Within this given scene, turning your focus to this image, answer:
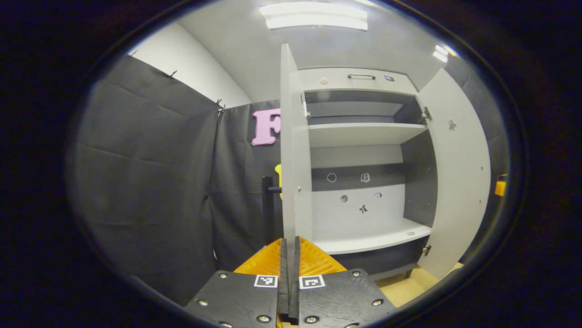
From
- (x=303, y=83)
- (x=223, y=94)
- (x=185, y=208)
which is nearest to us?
(x=303, y=83)

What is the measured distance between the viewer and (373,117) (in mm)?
189

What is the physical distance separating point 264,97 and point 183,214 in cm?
73.4

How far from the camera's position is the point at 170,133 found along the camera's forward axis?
173mm

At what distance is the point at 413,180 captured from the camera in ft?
0.476

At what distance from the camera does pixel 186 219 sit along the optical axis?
0.593ft

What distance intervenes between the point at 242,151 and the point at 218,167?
60 millimetres

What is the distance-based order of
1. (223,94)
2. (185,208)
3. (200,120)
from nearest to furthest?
(185,208) < (200,120) < (223,94)

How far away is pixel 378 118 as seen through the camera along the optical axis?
0.615 ft

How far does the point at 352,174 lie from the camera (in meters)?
0.194

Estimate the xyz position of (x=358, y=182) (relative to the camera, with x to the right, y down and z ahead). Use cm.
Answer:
(9.8, 2.7, 19.0)

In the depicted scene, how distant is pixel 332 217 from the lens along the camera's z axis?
0.192 meters

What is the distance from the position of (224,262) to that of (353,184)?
1.029 ft

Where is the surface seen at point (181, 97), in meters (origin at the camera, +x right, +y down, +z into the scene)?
(-0.204, -0.145, 0.185)

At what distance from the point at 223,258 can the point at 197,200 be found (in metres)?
0.157

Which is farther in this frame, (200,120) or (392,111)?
(200,120)

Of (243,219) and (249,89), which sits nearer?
(243,219)

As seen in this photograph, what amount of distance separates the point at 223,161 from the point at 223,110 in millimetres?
158

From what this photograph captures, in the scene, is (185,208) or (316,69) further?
(185,208)

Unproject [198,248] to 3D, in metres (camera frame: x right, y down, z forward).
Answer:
(-0.167, 0.172, 0.185)

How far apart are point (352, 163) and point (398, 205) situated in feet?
0.346

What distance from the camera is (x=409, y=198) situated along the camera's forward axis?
15.2 centimetres

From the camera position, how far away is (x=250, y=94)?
661 millimetres
